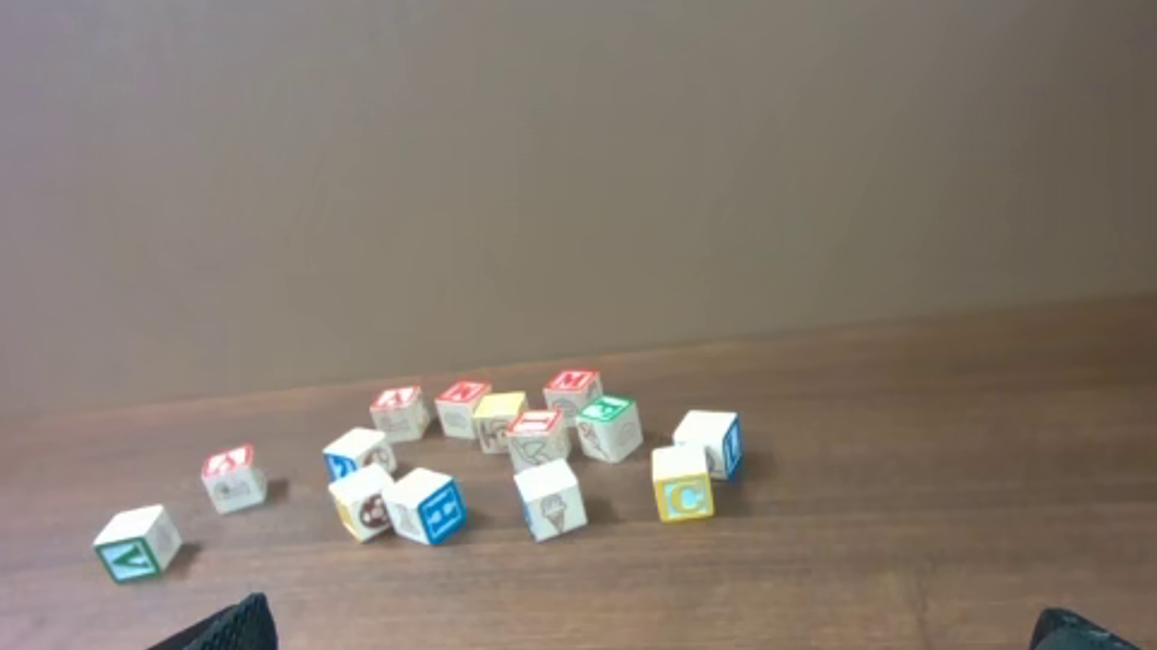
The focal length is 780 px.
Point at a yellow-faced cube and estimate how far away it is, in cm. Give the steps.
Position in the image: (682, 480)
Edges: (676, 447), (687, 519)
Apparent size = √((687 − 676)² + (519 − 447)²) = 73 px
Physical size ≈ 3.9 cm
Depth = focal length × physical size ÷ apparent size = 780 × 3.9 ÷ 73 = 41.7 cm
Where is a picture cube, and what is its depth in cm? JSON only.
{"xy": [138, 543], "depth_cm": 44.7}
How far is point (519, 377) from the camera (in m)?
0.636
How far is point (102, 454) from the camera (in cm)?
62.8
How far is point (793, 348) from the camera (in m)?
0.602
